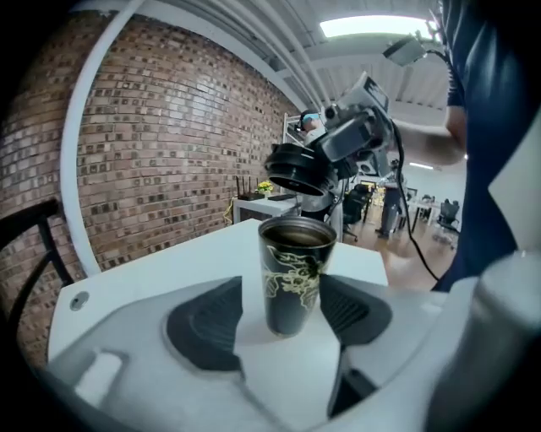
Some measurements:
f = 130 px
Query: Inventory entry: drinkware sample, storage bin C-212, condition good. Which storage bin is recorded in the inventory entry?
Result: C-212
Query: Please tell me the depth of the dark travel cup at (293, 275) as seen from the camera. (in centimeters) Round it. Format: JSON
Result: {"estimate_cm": 10}
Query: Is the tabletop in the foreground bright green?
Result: No, it is white.
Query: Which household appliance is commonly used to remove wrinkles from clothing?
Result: An iron.
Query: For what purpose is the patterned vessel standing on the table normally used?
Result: It is normally used for holding and drinking beverages.
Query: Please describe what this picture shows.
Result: A fisheye view shows a dark cup with a gold-coloured design on a white table, with a black lid held above it by a gripping device, in a room with a brick wall.
